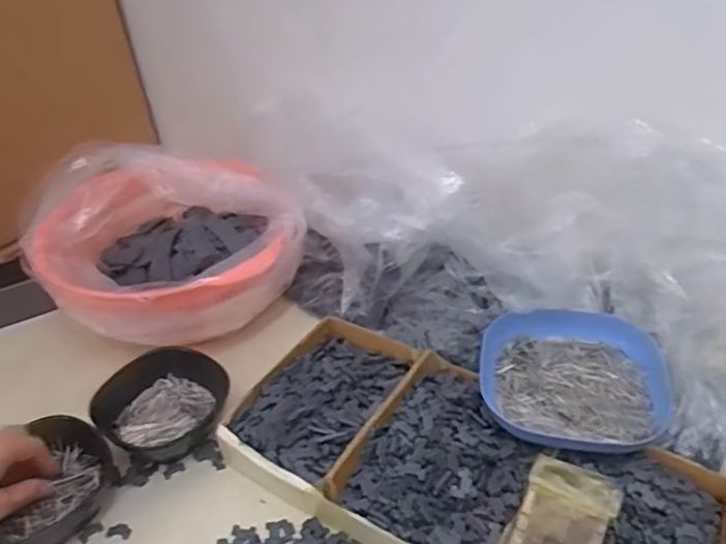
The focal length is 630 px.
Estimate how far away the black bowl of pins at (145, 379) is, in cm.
55.8
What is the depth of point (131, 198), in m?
0.594
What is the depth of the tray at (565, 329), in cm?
51.2
